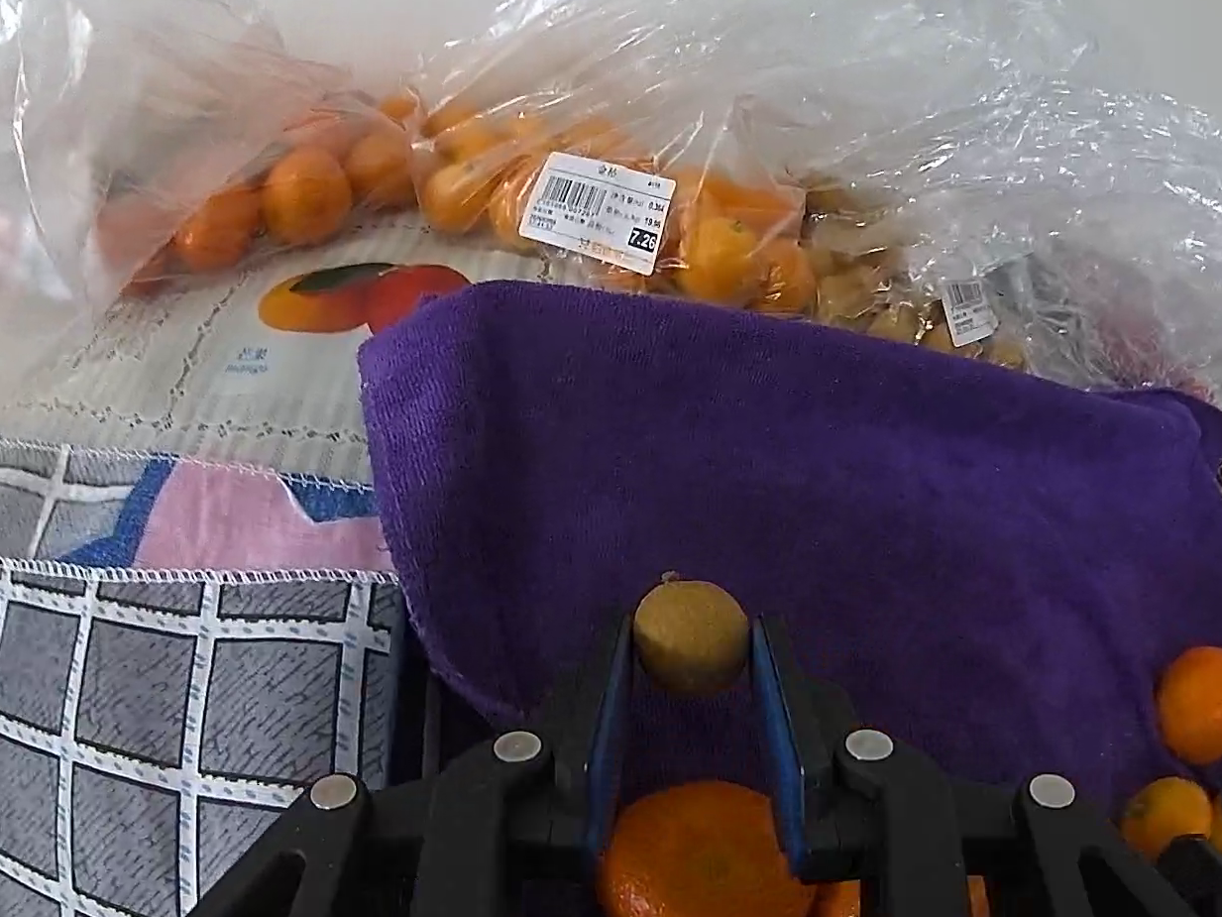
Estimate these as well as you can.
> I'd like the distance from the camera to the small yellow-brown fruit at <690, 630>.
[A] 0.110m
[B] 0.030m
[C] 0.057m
A
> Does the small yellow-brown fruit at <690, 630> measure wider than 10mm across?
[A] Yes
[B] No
A
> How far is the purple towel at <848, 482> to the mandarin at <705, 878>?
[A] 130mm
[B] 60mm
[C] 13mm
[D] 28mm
A
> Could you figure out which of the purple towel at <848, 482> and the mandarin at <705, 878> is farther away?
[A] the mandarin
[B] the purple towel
B
